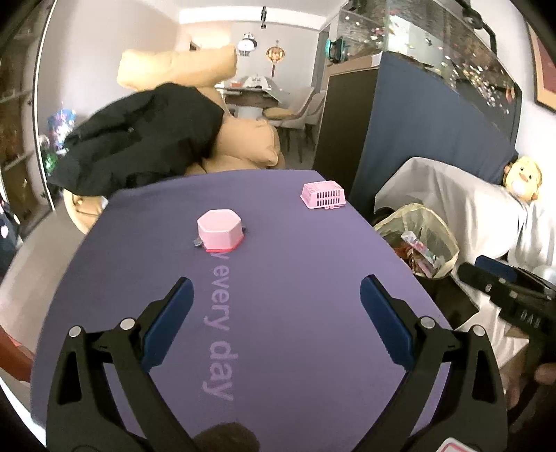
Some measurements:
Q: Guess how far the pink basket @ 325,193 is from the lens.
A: roughly 39.7 cm
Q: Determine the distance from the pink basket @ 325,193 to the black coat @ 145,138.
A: roughly 49.3 cm
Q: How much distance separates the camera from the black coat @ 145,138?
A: roughly 47.8 cm
